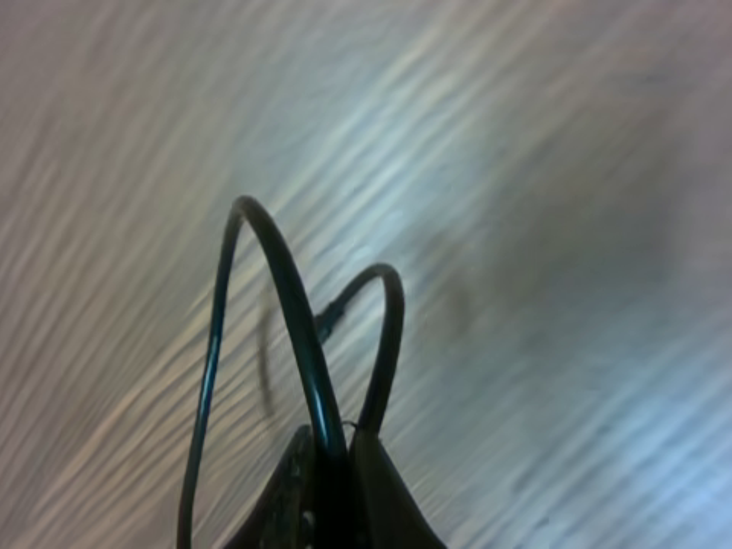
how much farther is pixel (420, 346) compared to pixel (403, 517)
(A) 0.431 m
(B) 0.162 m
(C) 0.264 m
(B) 0.162 m
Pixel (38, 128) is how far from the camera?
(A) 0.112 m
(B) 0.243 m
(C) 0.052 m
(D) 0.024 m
(B) 0.243 m
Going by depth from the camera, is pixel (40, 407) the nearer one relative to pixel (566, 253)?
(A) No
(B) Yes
(A) No
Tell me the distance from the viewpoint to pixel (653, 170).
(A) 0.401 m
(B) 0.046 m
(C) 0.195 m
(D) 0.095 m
(C) 0.195 m
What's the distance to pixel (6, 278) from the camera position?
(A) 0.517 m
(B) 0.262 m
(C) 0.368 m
(B) 0.262 m
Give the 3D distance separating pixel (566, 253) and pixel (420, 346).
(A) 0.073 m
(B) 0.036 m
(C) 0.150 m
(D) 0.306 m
(A) 0.073 m
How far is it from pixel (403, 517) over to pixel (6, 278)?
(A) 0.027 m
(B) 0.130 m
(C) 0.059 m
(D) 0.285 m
(D) 0.285 m
